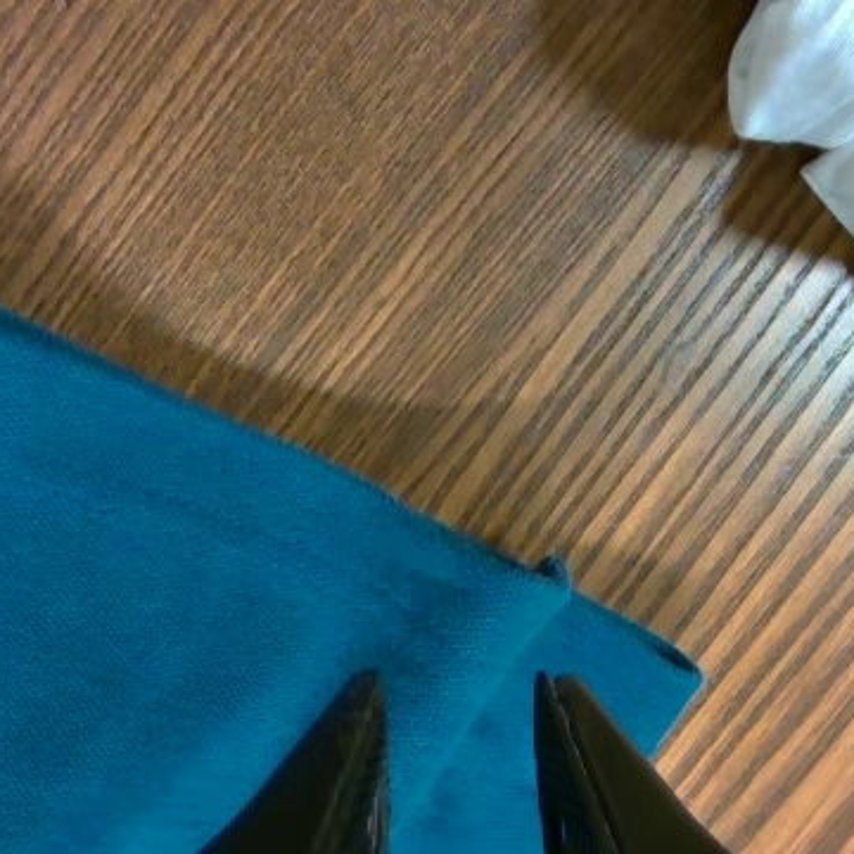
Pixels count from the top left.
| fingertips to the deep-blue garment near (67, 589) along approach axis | 4.0 centimetres |
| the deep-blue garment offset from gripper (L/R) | 7.4 centimetres to the left |
